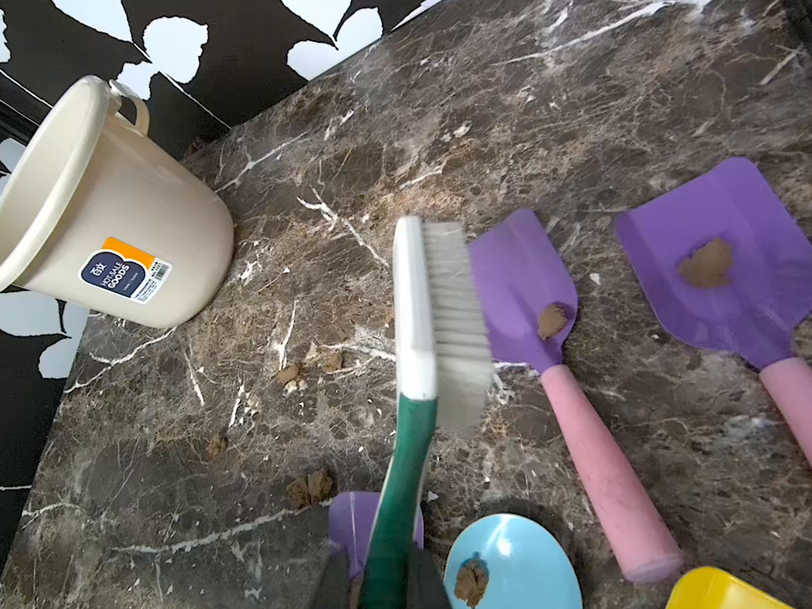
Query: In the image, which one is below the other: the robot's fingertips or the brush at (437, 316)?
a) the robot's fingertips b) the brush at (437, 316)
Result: a)
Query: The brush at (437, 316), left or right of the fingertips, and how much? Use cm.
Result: 1.8 cm right
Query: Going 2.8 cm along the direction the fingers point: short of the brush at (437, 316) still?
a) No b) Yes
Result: b)
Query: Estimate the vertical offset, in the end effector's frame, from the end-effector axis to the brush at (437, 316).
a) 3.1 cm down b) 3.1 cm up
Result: b)
